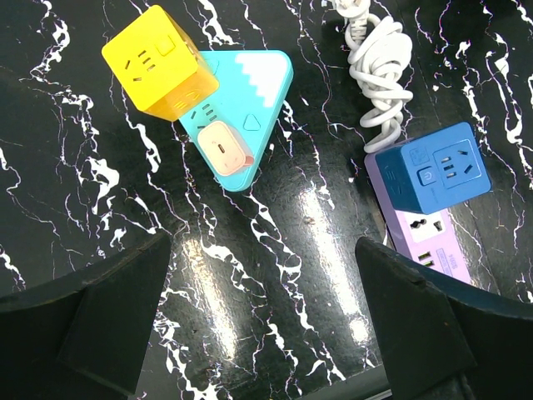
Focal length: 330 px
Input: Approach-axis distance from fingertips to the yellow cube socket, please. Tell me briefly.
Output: Looks like 6.1 in.
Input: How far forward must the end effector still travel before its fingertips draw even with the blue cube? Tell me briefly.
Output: Around 3.9 in forward.
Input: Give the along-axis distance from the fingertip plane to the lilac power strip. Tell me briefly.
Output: Something like 3.8 in.
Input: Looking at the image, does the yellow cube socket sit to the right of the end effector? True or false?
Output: False.
